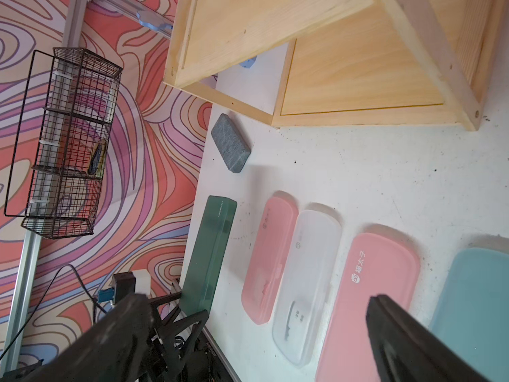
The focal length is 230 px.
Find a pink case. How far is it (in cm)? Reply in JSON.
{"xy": [276, 225], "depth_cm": 42.4}
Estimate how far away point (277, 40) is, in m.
0.154
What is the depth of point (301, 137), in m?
0.421
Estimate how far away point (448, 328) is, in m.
0.215
